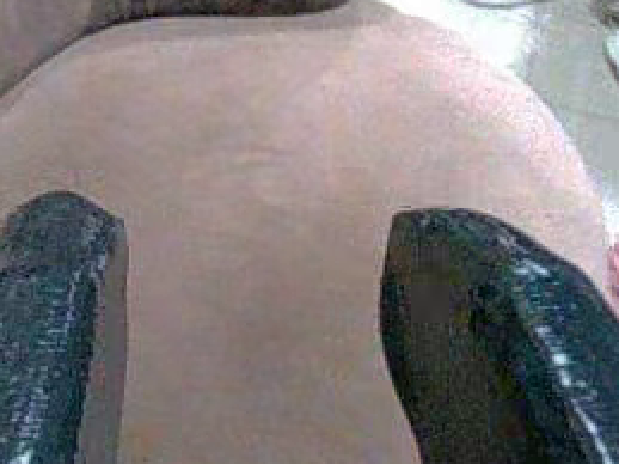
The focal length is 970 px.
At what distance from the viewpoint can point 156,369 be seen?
553 millimetres

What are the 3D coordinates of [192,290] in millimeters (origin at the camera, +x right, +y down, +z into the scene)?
(-73, 36, 599)

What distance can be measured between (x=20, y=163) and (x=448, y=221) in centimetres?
63.4

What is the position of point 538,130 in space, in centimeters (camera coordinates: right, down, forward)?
(18.4, -8.3, 81.7)

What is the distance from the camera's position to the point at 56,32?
2.630 feet

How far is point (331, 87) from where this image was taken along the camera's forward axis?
79.1 cm

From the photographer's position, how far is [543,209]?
0.730 m

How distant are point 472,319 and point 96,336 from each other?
0.098ft

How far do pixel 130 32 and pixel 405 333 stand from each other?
79.7cm

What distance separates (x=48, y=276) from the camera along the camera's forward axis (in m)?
0.075

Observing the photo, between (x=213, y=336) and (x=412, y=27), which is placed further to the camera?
(x=412, y=27)

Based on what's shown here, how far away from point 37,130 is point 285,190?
20.2 centimetres

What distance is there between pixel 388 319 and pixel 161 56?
2.417 ft

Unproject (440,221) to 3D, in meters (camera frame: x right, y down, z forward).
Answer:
(0.013, -0.001, 0.099)

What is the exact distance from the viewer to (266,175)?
68.5cm

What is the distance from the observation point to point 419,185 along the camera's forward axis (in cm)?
70.1

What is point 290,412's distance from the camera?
0.553 m

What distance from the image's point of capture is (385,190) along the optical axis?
68.8 centimetres
